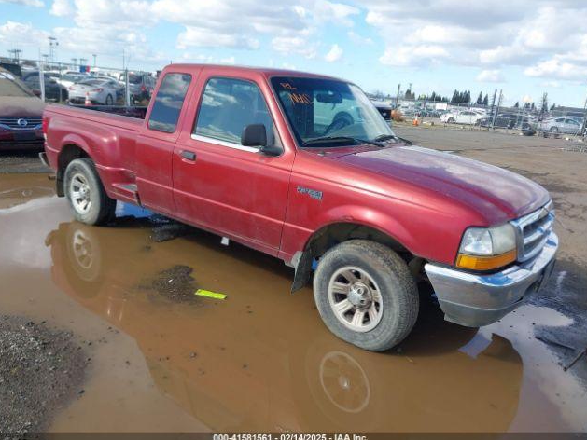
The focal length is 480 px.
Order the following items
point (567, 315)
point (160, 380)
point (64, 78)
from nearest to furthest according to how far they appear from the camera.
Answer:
point (160, 380)
point (567, 315)
point (64, 78)

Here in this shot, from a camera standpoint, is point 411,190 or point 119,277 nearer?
point 411,190

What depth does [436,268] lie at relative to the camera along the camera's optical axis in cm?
319

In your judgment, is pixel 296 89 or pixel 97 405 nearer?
pixel 97 405

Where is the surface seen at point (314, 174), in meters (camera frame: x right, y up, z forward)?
(0.16, 0.35, 3.64)

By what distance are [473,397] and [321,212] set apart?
167 centimetres

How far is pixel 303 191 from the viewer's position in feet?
12.2

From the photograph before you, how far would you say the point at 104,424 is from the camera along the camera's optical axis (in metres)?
2.71

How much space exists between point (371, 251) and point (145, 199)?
2.76 metres

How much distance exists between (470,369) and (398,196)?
1443 millimetres

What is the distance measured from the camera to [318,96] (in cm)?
440

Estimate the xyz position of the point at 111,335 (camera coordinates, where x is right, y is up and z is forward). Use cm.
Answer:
(-138, -87, 361)

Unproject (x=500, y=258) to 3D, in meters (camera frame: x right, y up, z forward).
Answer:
(1.37, -0.26, 3.13)

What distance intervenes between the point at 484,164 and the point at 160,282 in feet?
10.6

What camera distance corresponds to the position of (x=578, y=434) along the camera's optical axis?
2910 millimetres

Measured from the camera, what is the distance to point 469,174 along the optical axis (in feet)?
12.3

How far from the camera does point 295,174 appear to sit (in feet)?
12.3

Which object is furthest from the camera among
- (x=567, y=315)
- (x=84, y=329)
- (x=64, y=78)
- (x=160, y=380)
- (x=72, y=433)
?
(x=64, y=78)

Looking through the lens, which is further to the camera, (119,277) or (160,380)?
(119,277)

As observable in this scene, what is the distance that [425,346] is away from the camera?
380 cm

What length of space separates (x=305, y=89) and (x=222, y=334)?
228 centimetres

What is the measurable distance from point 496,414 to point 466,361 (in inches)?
24.0

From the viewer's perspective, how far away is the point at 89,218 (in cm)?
583
